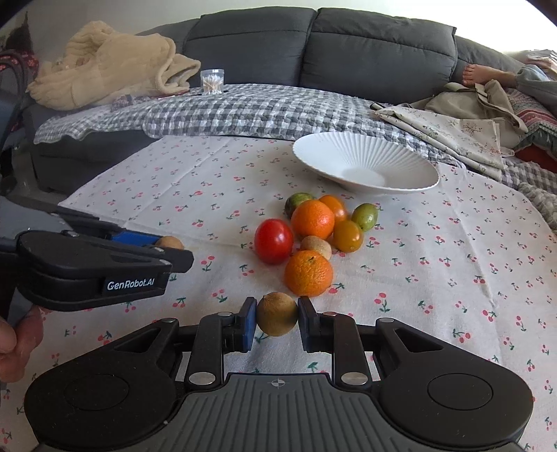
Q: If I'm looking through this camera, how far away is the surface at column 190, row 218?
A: approximately 285 millimeters
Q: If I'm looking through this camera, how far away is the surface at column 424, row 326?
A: approximately 171 millimeters
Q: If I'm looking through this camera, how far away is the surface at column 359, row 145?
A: approximately 411 millimeters
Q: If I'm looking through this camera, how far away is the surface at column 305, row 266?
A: approximately 189 millimeters
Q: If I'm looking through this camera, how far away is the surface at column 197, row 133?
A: approximately 523 millimeters
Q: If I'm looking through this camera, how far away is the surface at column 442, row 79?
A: approximately 667 millimeters
